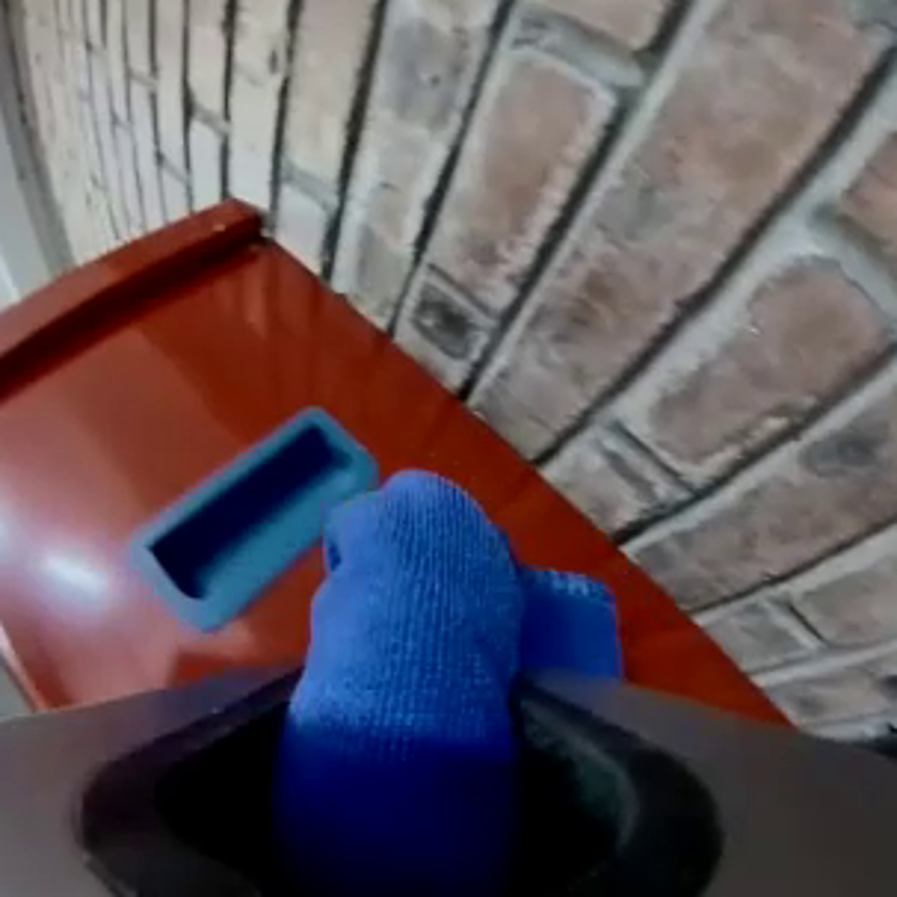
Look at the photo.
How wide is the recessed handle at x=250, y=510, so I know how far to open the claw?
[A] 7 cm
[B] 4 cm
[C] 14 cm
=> [B]
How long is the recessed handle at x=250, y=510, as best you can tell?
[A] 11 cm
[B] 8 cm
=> [B]
